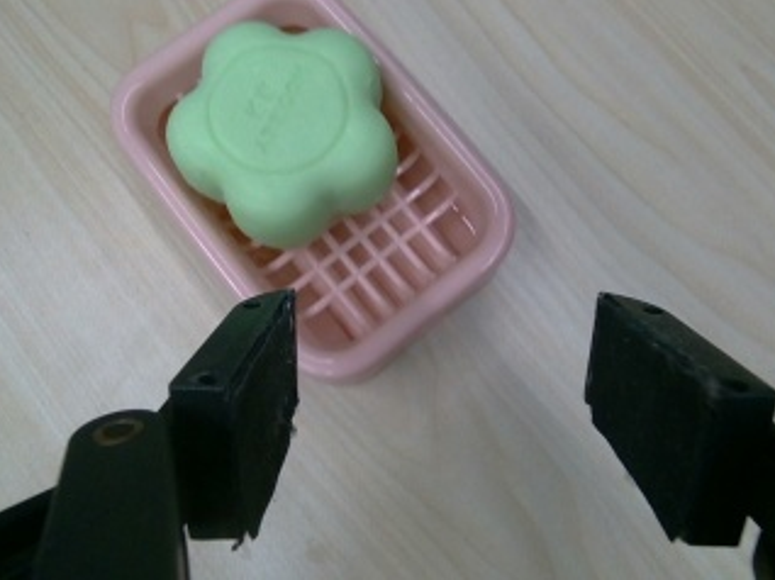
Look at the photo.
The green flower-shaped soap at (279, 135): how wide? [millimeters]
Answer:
About 63 mm.
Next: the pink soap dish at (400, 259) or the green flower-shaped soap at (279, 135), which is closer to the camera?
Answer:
The green flower-shaped soap.
